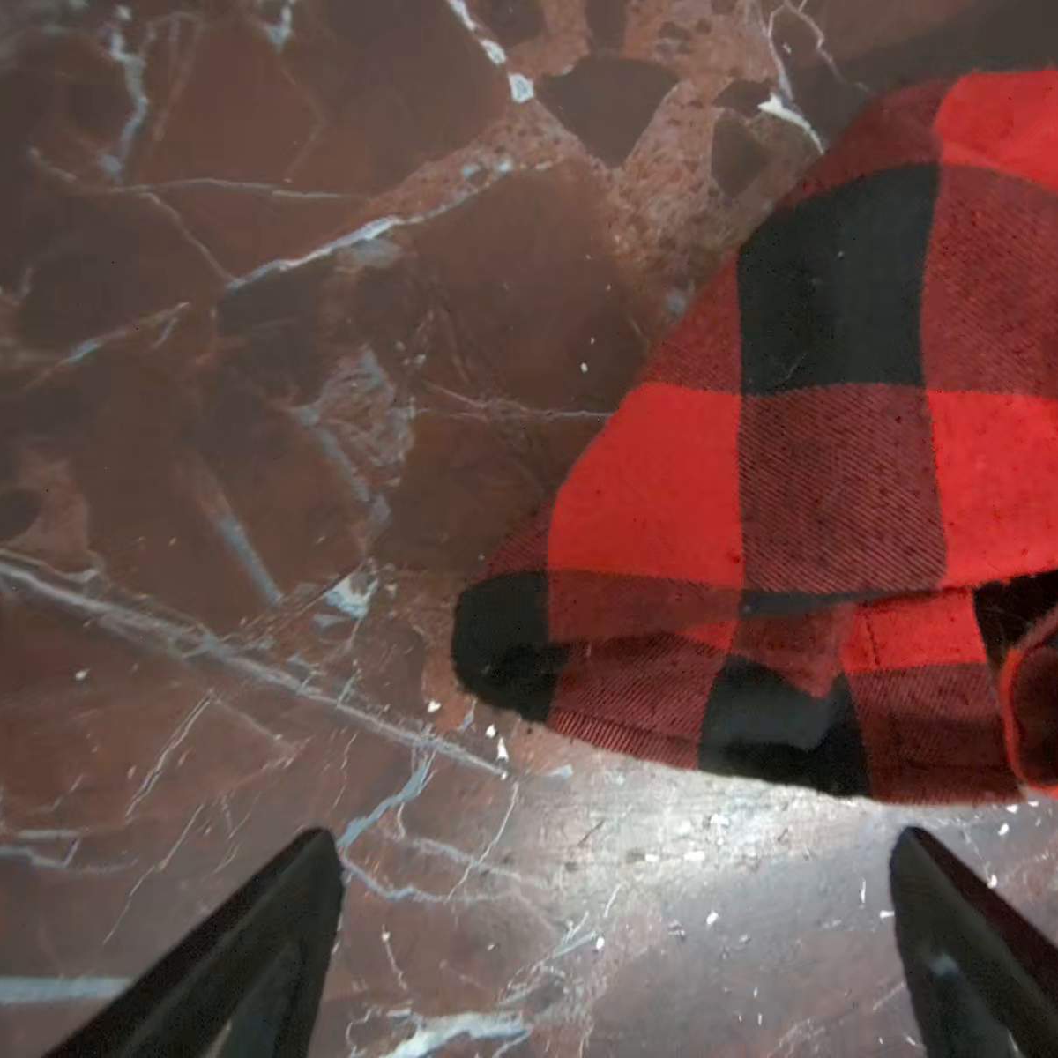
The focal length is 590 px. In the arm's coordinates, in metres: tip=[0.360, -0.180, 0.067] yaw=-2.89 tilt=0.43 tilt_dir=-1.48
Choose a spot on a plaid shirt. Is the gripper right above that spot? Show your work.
Plaid shirt: pixel (1009, 504)
Spot straight below the gripper: (595, 746)
Offset right in the image: about 0.086 m
Offset up in the image: about 0.054 m
Image right, in the arm's axes = (cos(yaw), sin(yaw)) = (cos(-2.89), sin(-2.89)) = (-0.969, -0.249)
Image up, in the arm's axes = (-sin(yaw), cos(yaw)) = (0.249, -0.969)
Move = offset right * image right + offset up * image up = 0.086 * (-0.969, -0.249) + 0.054 * (0.249, -0.969) = (-0.070, -0.074) m
New position = tip + move = (0.360, -0.180) + (-0.070, -0.074) = (0.290, -0.254) m
Distance to move = sqrt((-0.070)^2 + (-0.074)^2) = 0.102 m
Lined up (within 0.02 m)? 0.102 >= 0.02, so no
